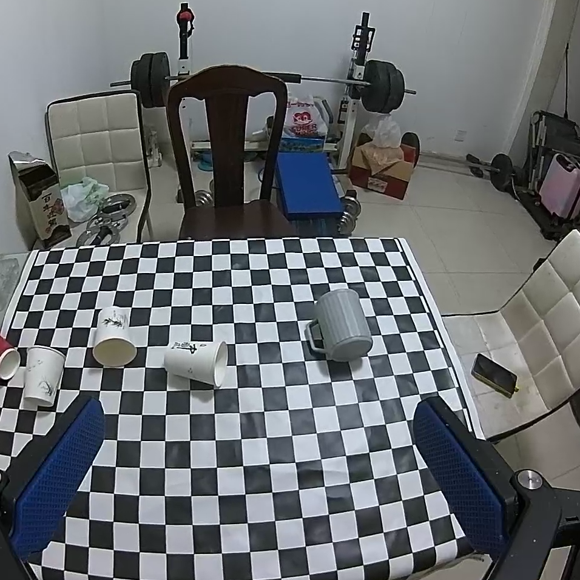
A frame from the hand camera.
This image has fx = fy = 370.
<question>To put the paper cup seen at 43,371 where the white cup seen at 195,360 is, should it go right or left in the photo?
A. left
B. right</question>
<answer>B. right</answer>
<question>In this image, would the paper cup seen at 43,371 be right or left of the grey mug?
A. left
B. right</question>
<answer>A. left</answer>
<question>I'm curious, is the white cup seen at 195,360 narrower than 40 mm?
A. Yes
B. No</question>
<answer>B. No</answer>
